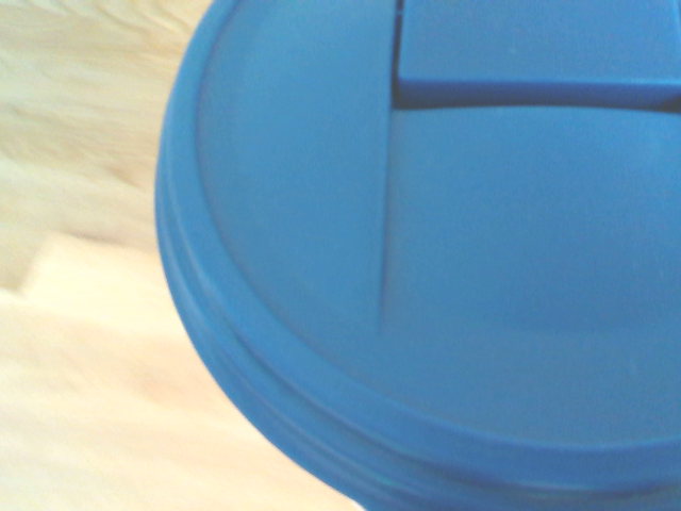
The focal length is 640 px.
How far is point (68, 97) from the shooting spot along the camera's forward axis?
1.731 ft

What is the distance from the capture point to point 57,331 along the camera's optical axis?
44.9 cm

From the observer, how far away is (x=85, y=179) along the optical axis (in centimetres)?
49.7

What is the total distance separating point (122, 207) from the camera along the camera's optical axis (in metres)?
0.487

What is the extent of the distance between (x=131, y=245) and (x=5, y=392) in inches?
4.99

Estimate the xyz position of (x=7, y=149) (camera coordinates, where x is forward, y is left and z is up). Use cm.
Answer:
(51.1, 26.2, 7.8)

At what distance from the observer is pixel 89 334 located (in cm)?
44.8

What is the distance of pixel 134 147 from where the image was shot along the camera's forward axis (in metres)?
0.508

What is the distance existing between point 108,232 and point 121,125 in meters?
0.094

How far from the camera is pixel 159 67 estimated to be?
53.7 centimetres

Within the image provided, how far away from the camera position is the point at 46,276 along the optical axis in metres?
0.465

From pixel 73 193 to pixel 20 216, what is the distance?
41 millimetres

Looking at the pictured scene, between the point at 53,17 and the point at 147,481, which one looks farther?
the point at 53,17

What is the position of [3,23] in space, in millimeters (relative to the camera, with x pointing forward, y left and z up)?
(561, 292, 195)

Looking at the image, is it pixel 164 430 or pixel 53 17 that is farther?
pixel 53 17

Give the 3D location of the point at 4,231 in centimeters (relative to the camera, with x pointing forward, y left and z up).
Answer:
(48.1, 24.9, 1.3)

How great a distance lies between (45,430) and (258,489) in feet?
0.474

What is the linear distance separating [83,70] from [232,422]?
0.318 metres

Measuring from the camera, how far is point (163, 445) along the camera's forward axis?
41.8 cm

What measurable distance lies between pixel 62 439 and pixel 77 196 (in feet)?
0.586
